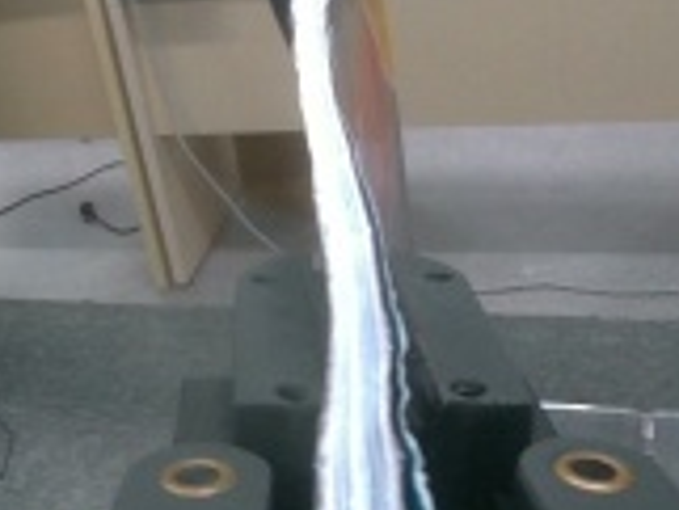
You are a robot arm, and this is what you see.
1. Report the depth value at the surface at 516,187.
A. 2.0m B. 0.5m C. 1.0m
A.
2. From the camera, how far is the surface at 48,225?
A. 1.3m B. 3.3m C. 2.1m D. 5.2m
C.
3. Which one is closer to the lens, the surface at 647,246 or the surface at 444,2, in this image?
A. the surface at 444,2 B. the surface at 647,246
A.
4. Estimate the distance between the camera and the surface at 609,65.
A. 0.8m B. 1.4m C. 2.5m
B.
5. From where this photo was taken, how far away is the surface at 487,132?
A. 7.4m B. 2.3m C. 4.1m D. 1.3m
B.
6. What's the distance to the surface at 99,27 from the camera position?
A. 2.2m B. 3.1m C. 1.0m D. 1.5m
D.
